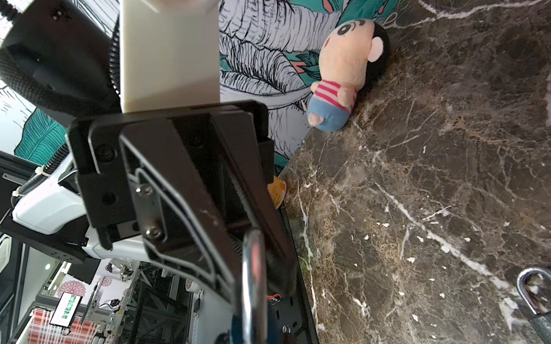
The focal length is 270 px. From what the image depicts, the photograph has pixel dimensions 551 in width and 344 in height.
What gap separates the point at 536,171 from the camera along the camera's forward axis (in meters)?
0.244

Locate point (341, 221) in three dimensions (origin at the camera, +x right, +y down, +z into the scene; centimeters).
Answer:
(9.8, 7.3, 41.9)

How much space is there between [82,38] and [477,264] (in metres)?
0.343

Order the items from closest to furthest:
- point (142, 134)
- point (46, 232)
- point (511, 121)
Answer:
1. point (142, 134)
2. point (511, 121)
3. point (46, 232)

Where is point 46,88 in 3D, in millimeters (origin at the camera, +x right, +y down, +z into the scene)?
(-141, -48, 157)

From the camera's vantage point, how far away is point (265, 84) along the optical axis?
2.040ft

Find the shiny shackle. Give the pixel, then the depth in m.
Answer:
[253, 276], 0.067 m

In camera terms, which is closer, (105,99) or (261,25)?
(105,99)

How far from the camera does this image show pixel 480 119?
0.304m

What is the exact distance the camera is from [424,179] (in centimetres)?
33.0

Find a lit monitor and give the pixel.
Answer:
(66, 307)

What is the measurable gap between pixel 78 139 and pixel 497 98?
1.195 feet

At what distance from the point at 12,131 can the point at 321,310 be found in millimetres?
759

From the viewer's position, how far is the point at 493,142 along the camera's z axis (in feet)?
0.929

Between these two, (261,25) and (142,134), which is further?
(261,25)

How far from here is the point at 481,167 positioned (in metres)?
0.282

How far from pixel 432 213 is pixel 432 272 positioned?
59 millimetres

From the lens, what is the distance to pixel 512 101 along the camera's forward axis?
0.286 meters

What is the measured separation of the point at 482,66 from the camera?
32.9 cm
